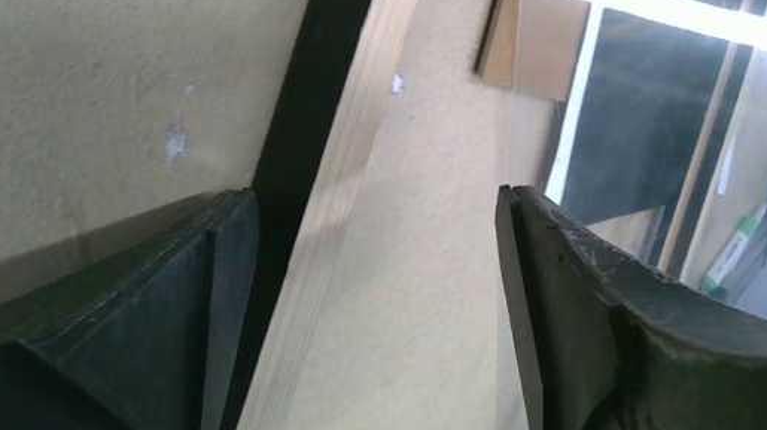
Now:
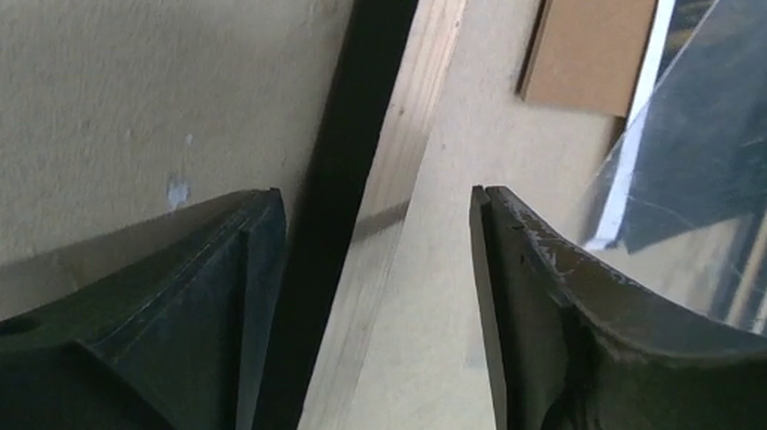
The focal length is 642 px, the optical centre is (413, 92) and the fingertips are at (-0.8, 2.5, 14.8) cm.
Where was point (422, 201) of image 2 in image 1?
[389, 172]
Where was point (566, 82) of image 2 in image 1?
[517, 65]
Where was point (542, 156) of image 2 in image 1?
[495, 135]
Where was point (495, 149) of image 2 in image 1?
[455, 124]
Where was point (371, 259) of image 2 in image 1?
[333, 226]
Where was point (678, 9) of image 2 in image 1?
[608, 6]
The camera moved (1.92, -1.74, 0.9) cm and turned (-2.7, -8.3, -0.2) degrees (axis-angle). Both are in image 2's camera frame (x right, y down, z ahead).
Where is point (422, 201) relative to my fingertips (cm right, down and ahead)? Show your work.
In image 1: (389, 172)
Lens distortion: small
Without the rotation = (389, 172) rotated by (2.7, 8.3, 0.2) degrees = (482, 142)
Parallax in x = 482 − 422 = 60 px
Pixels from centre = 482 − 413 = 69 px
Depth = (focal length × move right − pixels from centre × move ahead) ÷ parallax = (642 × 1.92 − 69 × 0.9) ÷ 60 = (1232.64 − 62.1) ÷ 60 = 1170.54 ÷ 60 = 19.5 cm
Right of the camera = (x − centre x) × depth ÷ focal length = (422 − 413) × 19.5 ÷ 642 = 0.3 cm
Down from the camera = (y − centre y) × depth ÷ focal length = (201 − 92) × 19.5 ÷ 642 = 3.3 cm
From the fingertips = (right, down, depth) − fingertips = (0.3, 3.3, 19.5) − (-0.8, 2.5, 14.8) = (1.1, 0.8, 4.7) cm
If I closed now, would that point be between the fingertips? no
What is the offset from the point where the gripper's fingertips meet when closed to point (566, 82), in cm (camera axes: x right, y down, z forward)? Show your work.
In image 1: (517, 65)
Lens distortion: small
Without the rotation = (517, 65) rotated by (2.7, 8.3, 0.2) degrees = (616, 34)
Parallax in x = 616 − 566 = 50 px
Pixels from centre = 616 − 413 = 203 px
Depth = (focal length × move right − pixels from centre × move ahead) ÷ parallax = (642 × 1.92 − 203 × 0.9) ÷ 50 = (1232.64 − 182.7) ÷ 50 = 1049.94 ÷ 50 = 21.0 cm
Right of the camera = (x − centre x) × depth ÷ focal length = (566 − 413) × 21.0 ÷ 642 = 5.0 cm
Down from the camera = (y − centre y) × depth ÷ focal length = (82 − 92) × 21.0 ÷ 642 = -0.3 cm
From the fingertips = (right, down, depth) − fingertips = (5.0, -0.3, 21.0) − (-0.8, 2.5, 14.8) = (5.8, -2.8, 6.2) cm
If I closed now, would that point be between the fingertips? no
